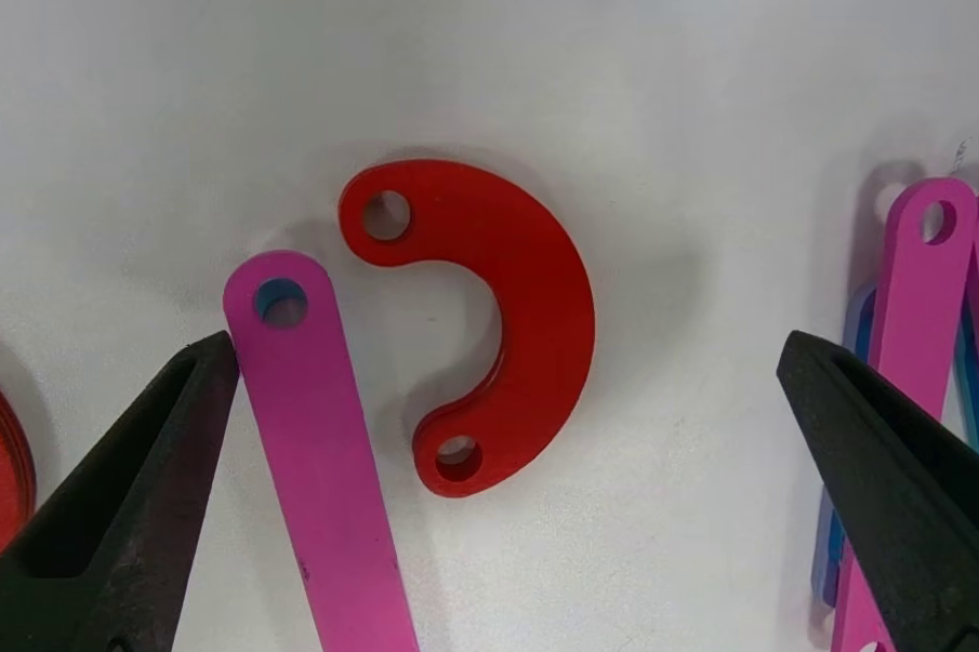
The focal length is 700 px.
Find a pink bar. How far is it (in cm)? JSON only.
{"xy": [320, 488], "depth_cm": 13.5}
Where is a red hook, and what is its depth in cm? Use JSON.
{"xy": [548, 320], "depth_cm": 14.1}
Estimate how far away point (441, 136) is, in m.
0.133
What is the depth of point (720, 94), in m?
0.143
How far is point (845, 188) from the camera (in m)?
0.155
